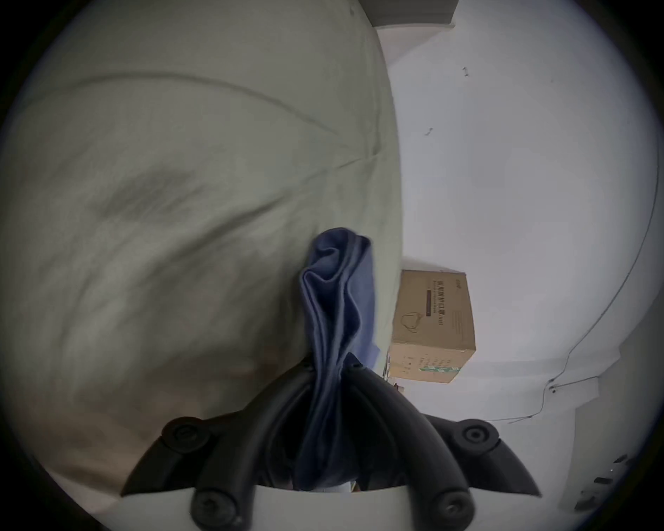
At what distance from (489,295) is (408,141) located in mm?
1284

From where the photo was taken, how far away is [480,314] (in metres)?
1.39

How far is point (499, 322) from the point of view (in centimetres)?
135.0

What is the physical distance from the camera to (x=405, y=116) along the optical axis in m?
0.76

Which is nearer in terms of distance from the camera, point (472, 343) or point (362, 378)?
point (362, 378)

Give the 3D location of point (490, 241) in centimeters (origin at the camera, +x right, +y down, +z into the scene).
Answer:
(100.4, -15.8, 100.6)

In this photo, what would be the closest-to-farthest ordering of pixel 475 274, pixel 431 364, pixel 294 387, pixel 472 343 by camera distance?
1. pixel 294 387
2. pixel 472 343
3. pixel 431 364
4. pixel 475 274

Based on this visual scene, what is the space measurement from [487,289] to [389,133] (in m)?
1.40

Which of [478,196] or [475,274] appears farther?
[475,274]

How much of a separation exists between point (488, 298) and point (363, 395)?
1732 mm

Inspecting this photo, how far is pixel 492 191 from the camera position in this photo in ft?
2.71

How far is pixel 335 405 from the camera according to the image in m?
0.08

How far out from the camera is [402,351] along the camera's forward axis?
3.285 feet

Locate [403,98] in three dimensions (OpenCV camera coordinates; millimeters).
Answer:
(343, -805, 704)

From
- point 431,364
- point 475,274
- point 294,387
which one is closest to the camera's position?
point 294,387

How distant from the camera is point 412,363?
1048 millimetres

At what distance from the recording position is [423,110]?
71.0 centimetres

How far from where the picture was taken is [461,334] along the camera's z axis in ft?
2.96

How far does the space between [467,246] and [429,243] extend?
0.26m

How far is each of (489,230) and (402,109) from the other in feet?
2.82

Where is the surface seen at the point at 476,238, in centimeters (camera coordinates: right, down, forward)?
(91.1, -17.0, 103.9)

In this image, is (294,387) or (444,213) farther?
(444,213)

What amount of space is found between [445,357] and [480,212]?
0.86m
